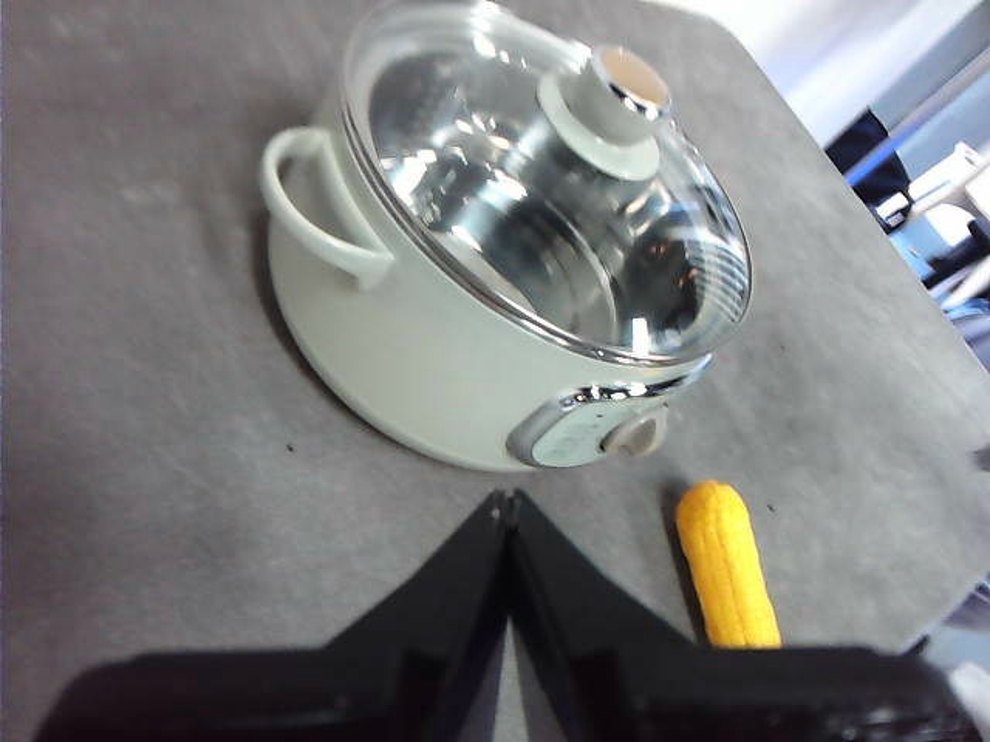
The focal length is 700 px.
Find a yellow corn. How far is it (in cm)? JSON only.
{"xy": [713, 517], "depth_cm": 43.0}
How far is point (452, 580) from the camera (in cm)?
9.4
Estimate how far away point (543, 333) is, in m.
0.289
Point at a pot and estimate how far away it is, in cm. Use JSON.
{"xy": [511, 255], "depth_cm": 48.0}
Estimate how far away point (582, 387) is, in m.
0.311
